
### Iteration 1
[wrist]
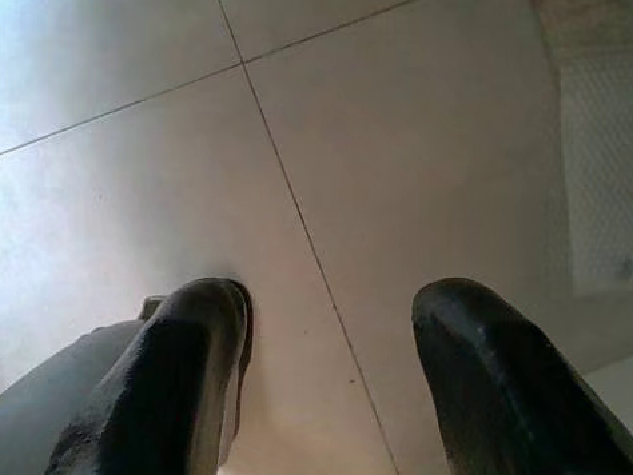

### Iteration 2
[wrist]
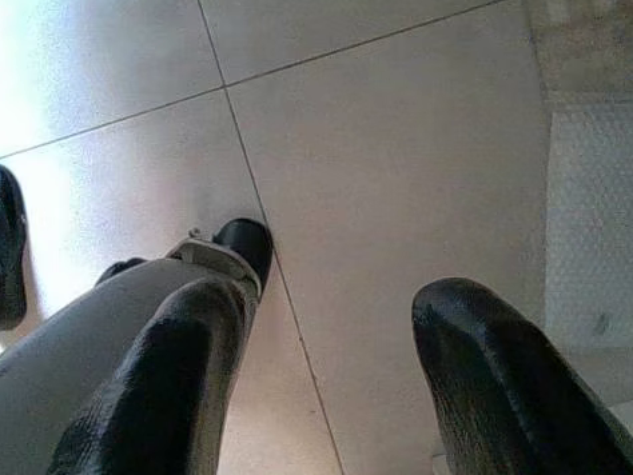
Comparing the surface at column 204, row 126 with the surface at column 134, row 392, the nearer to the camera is the surface at column 134, row 392.
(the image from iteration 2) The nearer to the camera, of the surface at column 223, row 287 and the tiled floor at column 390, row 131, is the surface at column 223, row 287.
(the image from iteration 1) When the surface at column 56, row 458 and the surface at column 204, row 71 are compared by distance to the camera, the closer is the surface at column 56, row 458.
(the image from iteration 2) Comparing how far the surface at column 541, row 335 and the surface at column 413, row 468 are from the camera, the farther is the surface at column 413, row 468.
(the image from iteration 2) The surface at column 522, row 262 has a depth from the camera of 25.4 inches.
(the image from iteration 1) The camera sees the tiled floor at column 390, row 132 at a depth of 25.3 inches.
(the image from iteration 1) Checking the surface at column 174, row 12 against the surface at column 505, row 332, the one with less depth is the surface at column 505, row 332.
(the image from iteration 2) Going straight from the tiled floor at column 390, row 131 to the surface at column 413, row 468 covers 16.4 inches.
